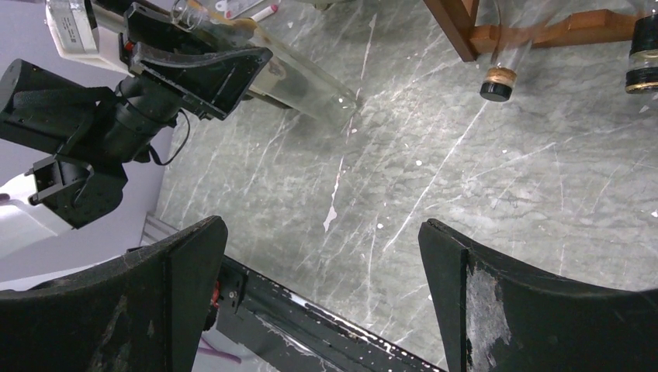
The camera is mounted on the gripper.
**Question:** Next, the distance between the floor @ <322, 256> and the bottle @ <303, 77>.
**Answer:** about 24.8 cm

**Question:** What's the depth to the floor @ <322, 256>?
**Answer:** about 48.7 cm

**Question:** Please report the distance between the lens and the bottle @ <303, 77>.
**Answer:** about 42.1 cm

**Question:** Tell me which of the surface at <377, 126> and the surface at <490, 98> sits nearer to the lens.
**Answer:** the surface at <490, 98>

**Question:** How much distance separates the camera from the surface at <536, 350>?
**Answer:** about 6.3 cm

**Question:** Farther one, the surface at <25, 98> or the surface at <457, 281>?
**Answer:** the surface at <25, 98>

